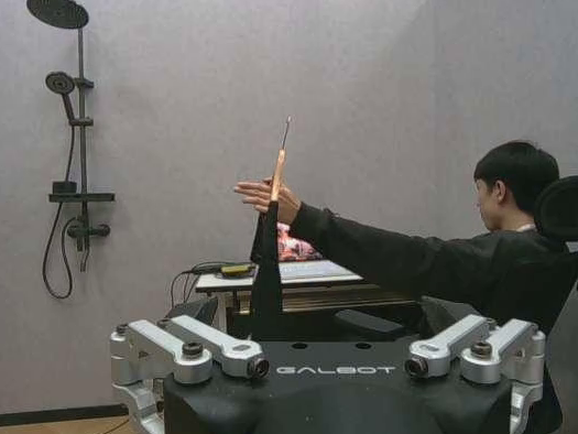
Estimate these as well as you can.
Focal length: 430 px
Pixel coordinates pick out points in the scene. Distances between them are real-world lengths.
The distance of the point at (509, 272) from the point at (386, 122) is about 4.7 ft.
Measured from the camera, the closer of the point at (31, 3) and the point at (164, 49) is the point at (31, 3).
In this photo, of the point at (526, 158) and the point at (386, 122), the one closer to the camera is the point at (526, 158).
